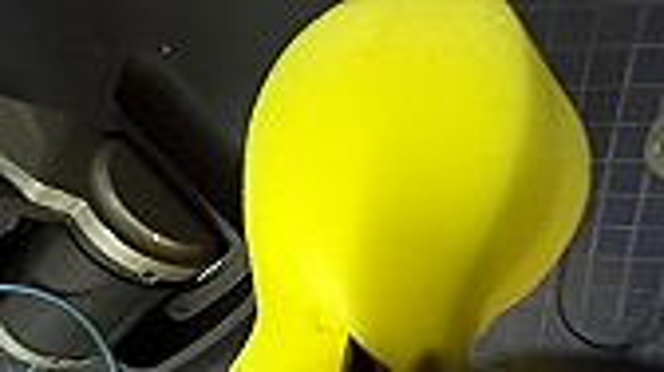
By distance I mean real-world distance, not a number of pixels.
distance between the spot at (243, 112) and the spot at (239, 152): 3.2 centimeters
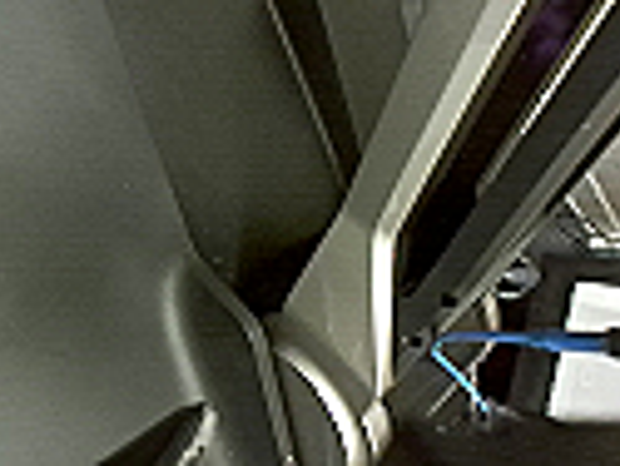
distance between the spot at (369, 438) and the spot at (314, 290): 8.9 centimeters
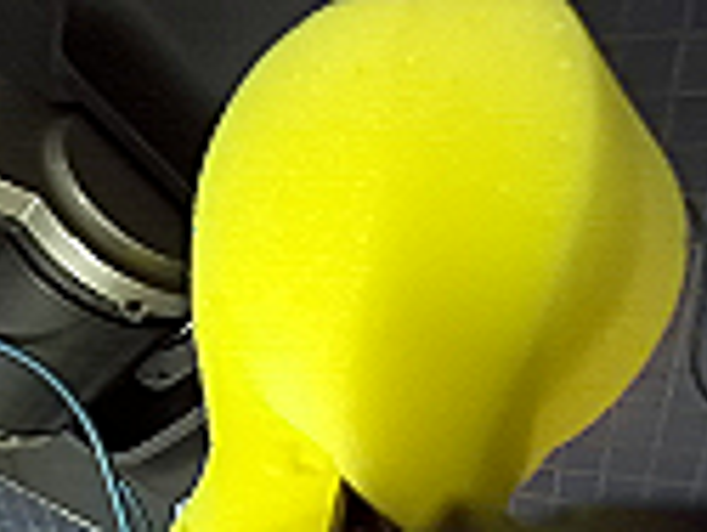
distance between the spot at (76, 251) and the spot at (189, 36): 12.6 centimeters
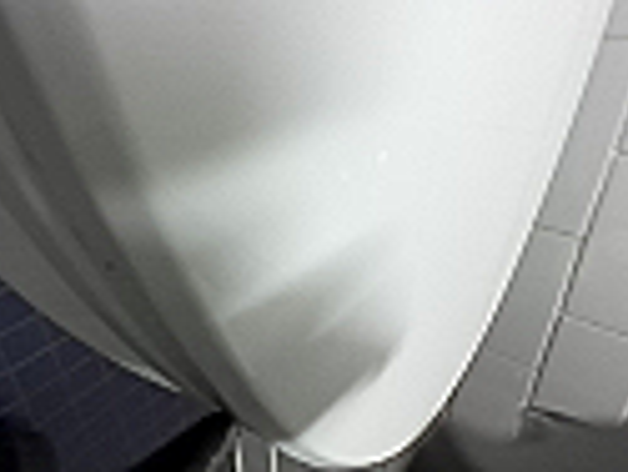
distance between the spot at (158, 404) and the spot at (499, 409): 54.9 centimeters
